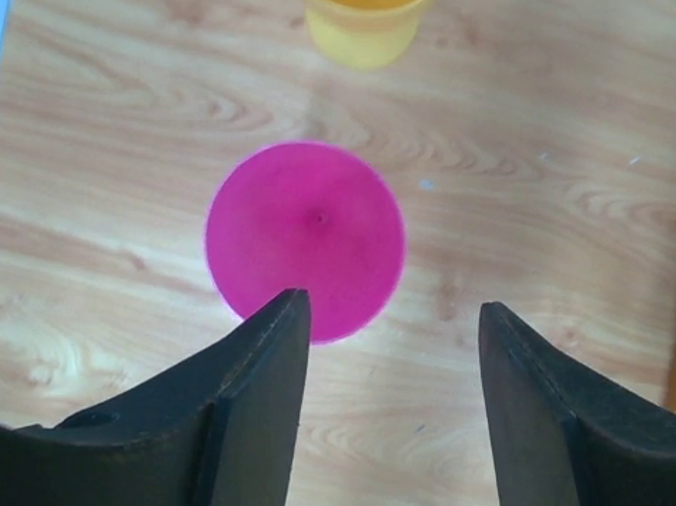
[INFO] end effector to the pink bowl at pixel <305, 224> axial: 8.3 centimetres
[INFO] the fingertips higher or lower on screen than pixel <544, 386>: higher
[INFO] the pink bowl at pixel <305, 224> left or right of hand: left
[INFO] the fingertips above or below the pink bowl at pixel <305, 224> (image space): below
